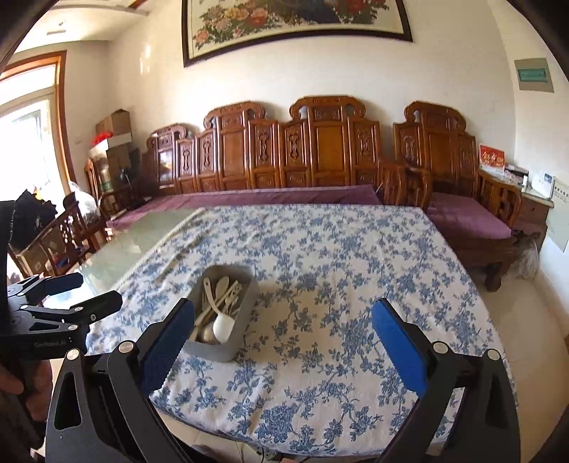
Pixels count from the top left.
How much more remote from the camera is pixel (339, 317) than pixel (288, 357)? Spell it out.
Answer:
Sixty-two millimetres
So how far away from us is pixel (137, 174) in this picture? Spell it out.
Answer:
One thousand seven hundred eighty millimetres
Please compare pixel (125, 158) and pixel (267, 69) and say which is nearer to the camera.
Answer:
Pixel (267, 69)
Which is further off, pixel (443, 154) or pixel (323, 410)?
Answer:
Pixel (443, 154)
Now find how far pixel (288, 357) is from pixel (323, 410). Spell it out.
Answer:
One hundred eleven millimetres
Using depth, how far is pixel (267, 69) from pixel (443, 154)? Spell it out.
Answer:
One thousand four hundred ten millimetres
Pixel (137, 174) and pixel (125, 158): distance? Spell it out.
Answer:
Two hundred twenty-one millimetres
